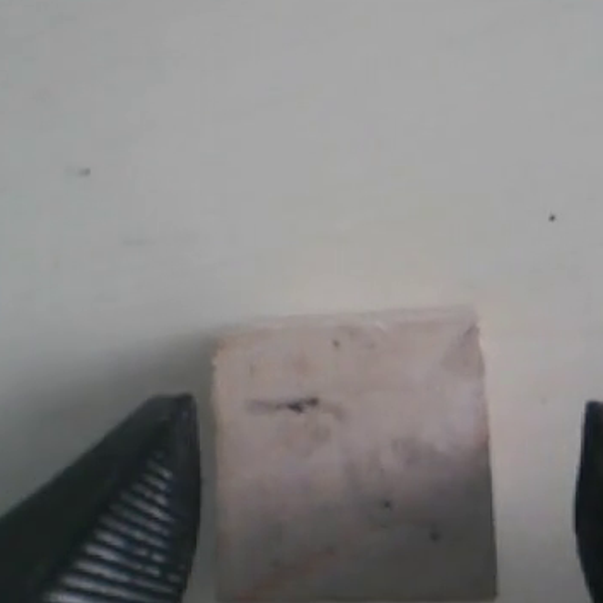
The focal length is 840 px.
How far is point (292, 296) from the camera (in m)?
0.158
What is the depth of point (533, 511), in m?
0.153
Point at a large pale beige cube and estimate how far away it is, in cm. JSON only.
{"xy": [354, 497], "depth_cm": 11.7}
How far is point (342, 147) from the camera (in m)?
0.158
